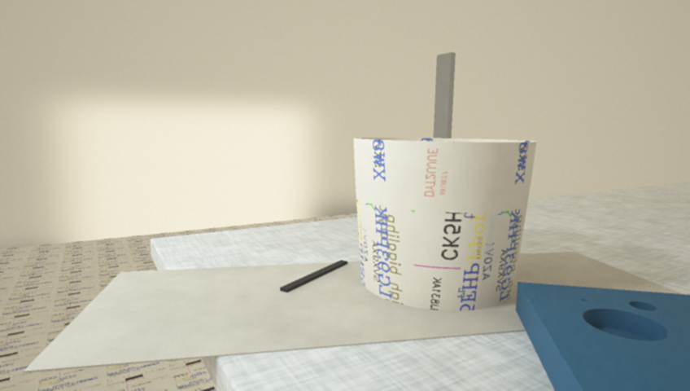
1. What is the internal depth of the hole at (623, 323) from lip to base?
around 15 millimeters
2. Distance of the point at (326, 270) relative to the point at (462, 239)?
around 168 millimeters
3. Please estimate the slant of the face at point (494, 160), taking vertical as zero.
around 3 deg
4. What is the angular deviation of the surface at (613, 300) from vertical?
around 90 deg
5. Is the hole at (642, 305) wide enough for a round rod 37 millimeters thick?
no
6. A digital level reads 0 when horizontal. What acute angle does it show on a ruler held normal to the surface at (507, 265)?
around 5 deg
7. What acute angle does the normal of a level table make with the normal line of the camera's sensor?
around 81 deg
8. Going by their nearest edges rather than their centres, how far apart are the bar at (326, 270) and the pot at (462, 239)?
around 29 millimeters
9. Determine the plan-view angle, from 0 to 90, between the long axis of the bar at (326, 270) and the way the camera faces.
around 32 deg
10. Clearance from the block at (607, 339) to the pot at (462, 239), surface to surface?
around 14 millimeters
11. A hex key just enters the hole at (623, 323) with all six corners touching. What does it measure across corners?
around 51 millimeters
